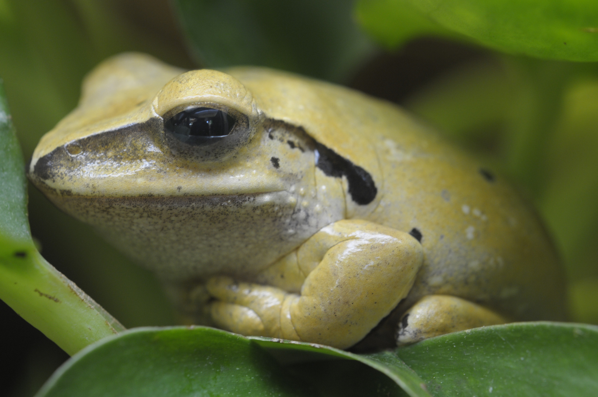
Input: What is the depth value of the frog near x=295, y=208? I need it in meters.
Output: 0.059 m.
Input: Would the point at x=297, y=264 be more than 0.034 m from the camera in this shot? Return a boolean.
Output: True
Input: How far away from the viewer does the point at x=576, y=46 sit? I need it in meters.
Output: 0.055 m.
Input: The frog near x=295, y=208 and the point at x=277, y=102: distance? I need it in meters.
Output: 0.010 m.
Input: Judge whether the point at x=277, y=102 lies more than 0.1 m away from the camera. Return a boolean.
Output: False
